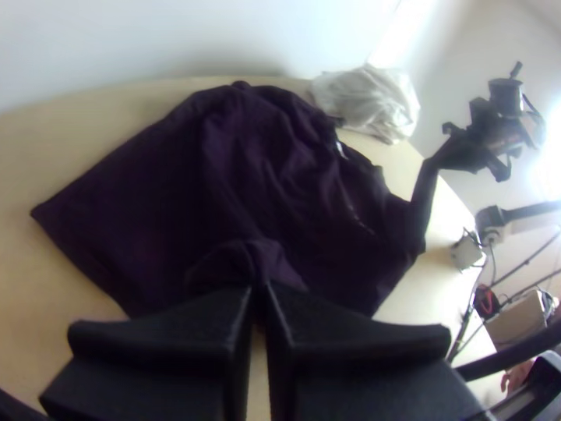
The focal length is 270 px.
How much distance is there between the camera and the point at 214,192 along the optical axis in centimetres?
33.3

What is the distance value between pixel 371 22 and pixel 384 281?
3.455ft

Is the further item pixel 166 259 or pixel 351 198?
pixel 351 198

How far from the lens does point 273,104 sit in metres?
0.503

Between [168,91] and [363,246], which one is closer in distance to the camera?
[363,246]

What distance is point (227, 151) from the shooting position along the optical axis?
408 millimetres

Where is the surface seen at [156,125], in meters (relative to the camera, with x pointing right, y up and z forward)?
(-0.197, 0.138, 0.384)

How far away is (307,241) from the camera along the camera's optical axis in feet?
1.195

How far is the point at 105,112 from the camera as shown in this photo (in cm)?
37.9

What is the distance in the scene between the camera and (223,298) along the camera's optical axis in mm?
76

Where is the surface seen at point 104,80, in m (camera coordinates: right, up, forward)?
(-0.422, 0.323, 0.496)

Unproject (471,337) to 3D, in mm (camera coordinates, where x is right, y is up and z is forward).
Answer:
(376, -239, 380)

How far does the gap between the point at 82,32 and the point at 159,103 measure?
0.279m

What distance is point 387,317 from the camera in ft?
1.117

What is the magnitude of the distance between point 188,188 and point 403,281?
0.359 meters

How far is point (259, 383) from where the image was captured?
0.752 ft

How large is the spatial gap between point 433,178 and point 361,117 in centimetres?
27.6

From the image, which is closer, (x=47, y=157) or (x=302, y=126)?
(x=47, y=157)

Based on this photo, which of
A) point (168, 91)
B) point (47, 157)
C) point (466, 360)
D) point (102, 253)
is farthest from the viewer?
point (168, 91)

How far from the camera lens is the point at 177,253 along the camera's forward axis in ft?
0.883

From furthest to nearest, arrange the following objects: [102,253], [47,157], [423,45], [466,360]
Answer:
[423,45] → [466,360] → [47,157] → [102,253]

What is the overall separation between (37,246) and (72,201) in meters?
0.073

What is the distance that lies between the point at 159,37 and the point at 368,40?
0.883 metres
